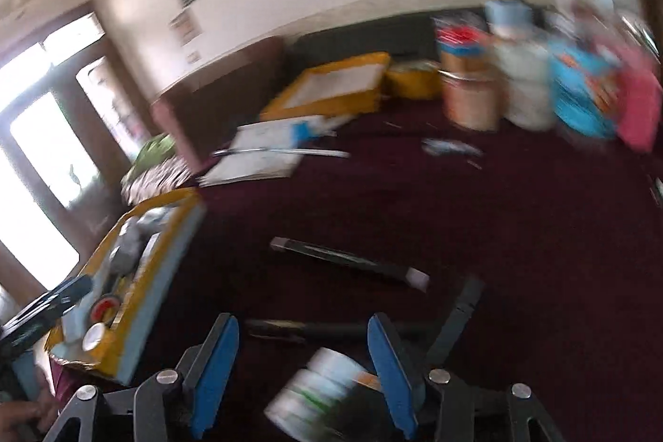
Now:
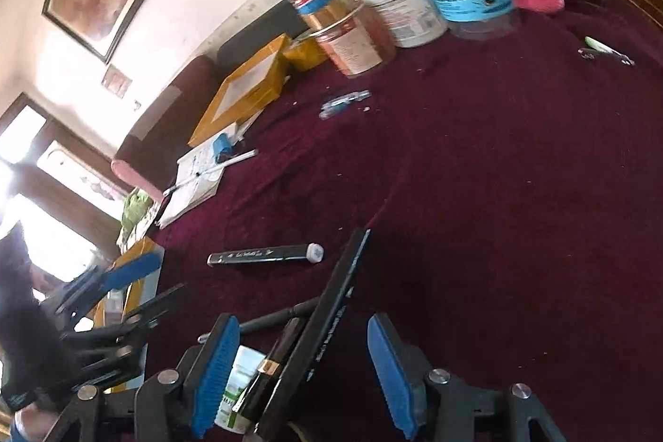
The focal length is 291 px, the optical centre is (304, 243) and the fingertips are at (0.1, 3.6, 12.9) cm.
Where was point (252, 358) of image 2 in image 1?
[344, 366]
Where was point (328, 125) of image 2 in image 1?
[435, 163]
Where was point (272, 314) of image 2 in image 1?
[360, 324]
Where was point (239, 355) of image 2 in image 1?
[331, 360]
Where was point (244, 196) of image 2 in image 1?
[327, 192]
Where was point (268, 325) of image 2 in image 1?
[356, 334]
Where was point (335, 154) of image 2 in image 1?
[441, 194]
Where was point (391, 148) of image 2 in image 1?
[499, 211]
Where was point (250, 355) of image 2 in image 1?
[343, 363]
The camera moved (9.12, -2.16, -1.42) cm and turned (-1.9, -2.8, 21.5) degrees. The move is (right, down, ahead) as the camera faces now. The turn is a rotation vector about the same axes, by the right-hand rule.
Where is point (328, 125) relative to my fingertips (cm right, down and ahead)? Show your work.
In image 1: (435, 163)
Lens distortion: too large to triangulate
Depth by eye ~ 30.9 cm
Right of the camera ~ 2.7 cm
Down from the camera ~ -13.3 cm
Offset = (right, down, depth) - fingertips = (2.7, -13.3, 30.9) - (0.1, 3.6, 12.9) = (2.6, -16.9, 18.0) cm
Between the fingers? no
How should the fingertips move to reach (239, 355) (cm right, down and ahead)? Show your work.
In image 1: (331, 360)
Lens distortion: small
With the camera's turn undone = (331, 360) rotated by (1.9, 2.8, -21.5) degrees = (384, 330)
Disparity in x = 384 - 239 = 145 px
Pixels from centre = 384 - 304 = 80 px
Depth = (focal length * move right - pixels from centre * move ahead) / disparity = (291 * 9.12 - 80 * (-1.42)) / 145 = (2653.92 - (-113.6)) / 145 = 2767.52 / 145 = 19.1 cm
Right of the camera ~ -4.5 cm
Down from the camera ~ 7.9 cm
Offset = (right, down, depth) - fingertips = (-4.5, 7.9, 19.1) - (0.1, 3.6, 12.9) = (-4.6, 4.3, 6.2) cm
Between the fingers? no
